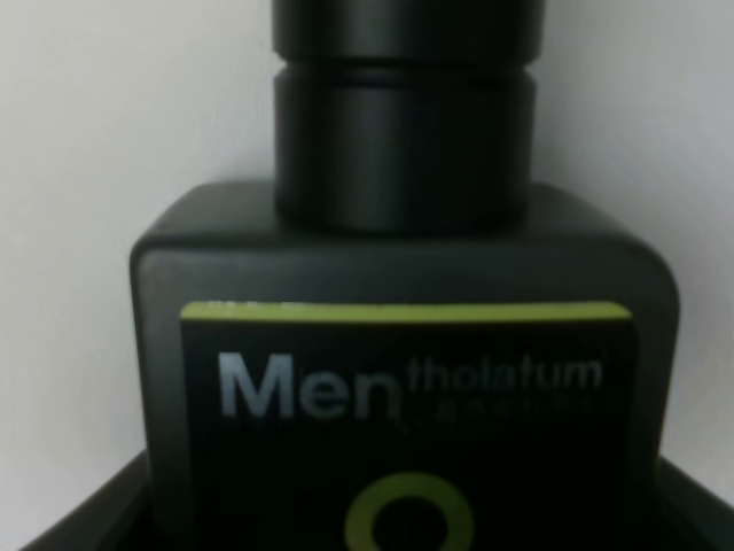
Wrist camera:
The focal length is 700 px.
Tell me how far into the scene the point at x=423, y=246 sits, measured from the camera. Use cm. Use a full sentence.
The distance between the lens and the point at x=423, y=246 is 7.6 cm.
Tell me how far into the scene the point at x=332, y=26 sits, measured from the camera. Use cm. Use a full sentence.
The distance between the lens and the point at x=332, y=26 is 7.6 cm.
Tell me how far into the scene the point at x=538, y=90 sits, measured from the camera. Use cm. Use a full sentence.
The distance between the lens and the point at x=538, y=90 is 11.3 cm.
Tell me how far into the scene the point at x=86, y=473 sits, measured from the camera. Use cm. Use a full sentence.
The distance between the lens and the point at x=86, y=473 is 13.3 cm.
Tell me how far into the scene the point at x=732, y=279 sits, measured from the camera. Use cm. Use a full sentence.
The distance between the lens and the point at x=732, y=279 is 12.6 cm.
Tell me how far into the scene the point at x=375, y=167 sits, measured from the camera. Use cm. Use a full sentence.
The distance between the lens and the point at x=375, y=167 is 7.8 cm.
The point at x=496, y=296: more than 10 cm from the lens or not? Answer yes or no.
no
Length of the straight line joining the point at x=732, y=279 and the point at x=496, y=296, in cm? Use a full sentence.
The point at x=496, y=296 lies at a distance from the point at x=732, y=279 of about 7.2 cm.
